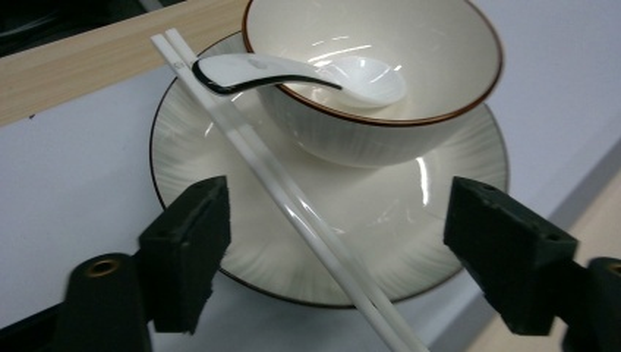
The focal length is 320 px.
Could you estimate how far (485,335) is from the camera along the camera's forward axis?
0.471 feet

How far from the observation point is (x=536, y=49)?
0.262 meters

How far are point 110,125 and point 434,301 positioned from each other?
0.206m

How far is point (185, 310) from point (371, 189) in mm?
124

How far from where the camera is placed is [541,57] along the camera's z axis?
0.256 metres

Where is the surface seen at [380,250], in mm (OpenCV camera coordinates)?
(35, 36, 155)

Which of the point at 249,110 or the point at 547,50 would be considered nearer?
the point at 249,110

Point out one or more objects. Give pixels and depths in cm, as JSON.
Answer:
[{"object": "white chopsticks", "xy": [293, 204], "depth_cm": 13.3}, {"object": "saucer", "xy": [410, 198], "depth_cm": 17.1}]

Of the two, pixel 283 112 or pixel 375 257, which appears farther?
pixel 375 257

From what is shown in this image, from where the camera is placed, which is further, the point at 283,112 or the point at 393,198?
the point at 393,198

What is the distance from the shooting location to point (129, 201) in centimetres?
16.7

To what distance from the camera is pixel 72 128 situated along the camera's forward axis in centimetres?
18.8

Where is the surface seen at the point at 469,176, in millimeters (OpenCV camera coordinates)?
(86, 1, 169)

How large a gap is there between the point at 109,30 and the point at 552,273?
33.0cm

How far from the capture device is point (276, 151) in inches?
7.20

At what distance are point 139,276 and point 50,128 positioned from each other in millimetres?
176

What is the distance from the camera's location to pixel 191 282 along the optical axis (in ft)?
0.226

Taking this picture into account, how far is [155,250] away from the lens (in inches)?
2.56
